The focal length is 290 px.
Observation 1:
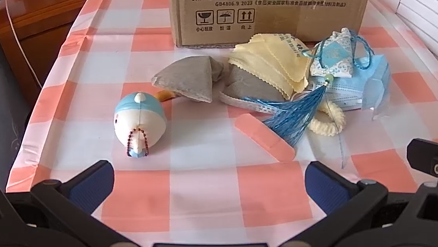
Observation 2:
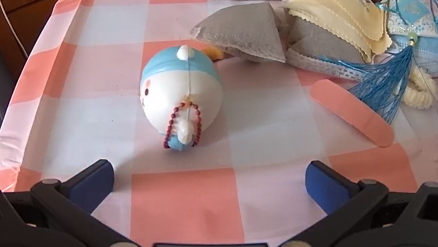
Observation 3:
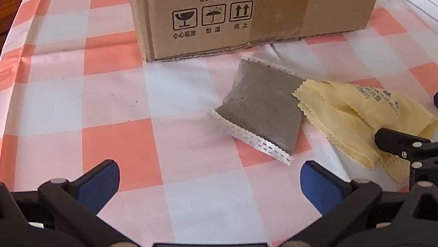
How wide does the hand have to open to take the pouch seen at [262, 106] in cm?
About 5.7 cm, judging by the image.
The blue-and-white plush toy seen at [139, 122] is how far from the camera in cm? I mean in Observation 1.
Roughly 22.5 cm.
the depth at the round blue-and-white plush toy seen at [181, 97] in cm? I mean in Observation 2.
13.6 cm from the camera.
